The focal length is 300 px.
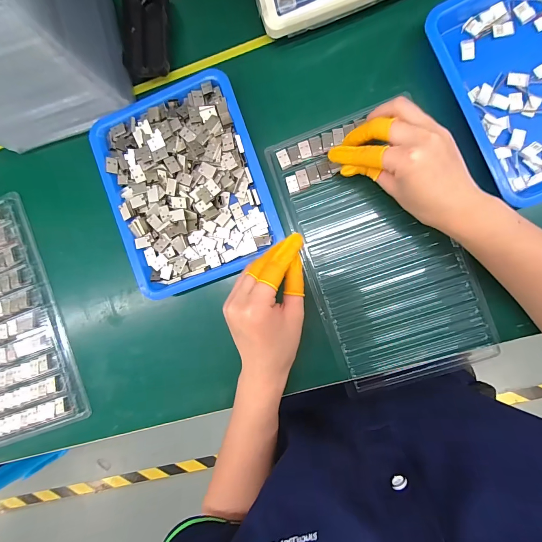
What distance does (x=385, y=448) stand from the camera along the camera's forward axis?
232 mm

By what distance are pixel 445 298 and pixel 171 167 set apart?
1.078 ft

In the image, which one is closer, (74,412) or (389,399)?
(389,399)

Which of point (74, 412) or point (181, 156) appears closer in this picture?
point (181, 156)

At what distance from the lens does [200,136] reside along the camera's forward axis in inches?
12.89

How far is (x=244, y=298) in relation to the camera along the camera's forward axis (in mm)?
256

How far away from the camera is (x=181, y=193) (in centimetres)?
33.4

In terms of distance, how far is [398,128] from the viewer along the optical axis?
0.26 metres

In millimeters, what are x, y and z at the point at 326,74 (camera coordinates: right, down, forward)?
(62, -220, 337)

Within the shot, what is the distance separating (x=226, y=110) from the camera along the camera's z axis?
1.064 ft

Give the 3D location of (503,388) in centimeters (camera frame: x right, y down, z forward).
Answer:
(78.7, 40.0, 102.0)

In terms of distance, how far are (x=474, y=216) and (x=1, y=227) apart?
1.746ft

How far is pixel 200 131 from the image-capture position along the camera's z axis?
327 mm

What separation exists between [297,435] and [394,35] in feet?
1.38

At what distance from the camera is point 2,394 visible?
15.20 inches

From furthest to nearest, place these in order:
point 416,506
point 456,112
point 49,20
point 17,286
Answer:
point 17,286 → point 456,112 → point 49,20 → point 416,506

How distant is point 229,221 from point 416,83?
0.802 feet

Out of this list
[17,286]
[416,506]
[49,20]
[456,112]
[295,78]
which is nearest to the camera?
[416,506]

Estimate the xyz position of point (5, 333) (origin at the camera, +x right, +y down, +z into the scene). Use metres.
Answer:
(-0.338, 0.079, 0.383)

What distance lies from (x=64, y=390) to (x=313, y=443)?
0.32m

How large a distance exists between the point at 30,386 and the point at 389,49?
57.7 centimetres

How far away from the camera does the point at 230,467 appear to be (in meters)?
0.30

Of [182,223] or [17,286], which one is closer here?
[182,223]
